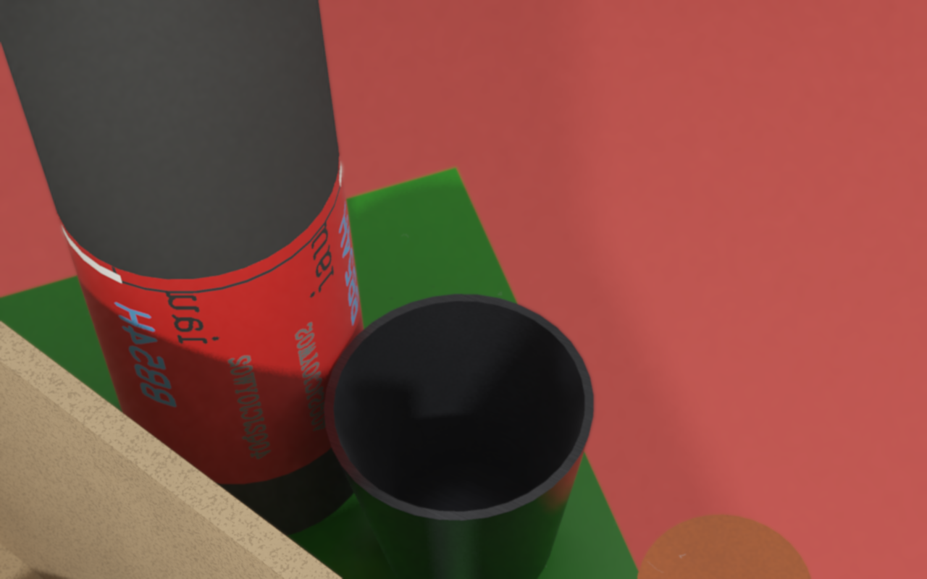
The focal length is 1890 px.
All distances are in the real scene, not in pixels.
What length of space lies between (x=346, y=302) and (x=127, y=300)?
0.077 metres

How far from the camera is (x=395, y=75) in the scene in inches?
76.31

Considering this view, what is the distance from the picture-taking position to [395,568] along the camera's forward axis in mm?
648

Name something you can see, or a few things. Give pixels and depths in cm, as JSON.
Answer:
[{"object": "cup", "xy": [461, 434], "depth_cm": 67.5}]

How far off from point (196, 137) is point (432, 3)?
1.519 metres

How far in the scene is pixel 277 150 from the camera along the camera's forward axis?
1.722 feet

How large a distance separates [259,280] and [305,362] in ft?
0.171

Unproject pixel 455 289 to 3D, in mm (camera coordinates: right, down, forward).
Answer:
(-3, 0, 738)

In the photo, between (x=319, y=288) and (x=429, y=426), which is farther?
(x=429, y=426)

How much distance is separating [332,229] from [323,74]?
0.059 meters

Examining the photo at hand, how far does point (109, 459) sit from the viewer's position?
509 millimetres

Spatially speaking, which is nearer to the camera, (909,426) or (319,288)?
(319,288)

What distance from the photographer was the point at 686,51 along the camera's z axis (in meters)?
1.944

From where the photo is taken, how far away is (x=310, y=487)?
2.158ft

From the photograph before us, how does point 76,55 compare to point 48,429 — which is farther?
point 48,429

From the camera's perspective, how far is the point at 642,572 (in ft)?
1.064

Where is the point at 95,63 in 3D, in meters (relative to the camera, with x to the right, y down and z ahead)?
(-0.094, -0.058, 0.485)

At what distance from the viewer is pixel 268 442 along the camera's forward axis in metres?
0.625
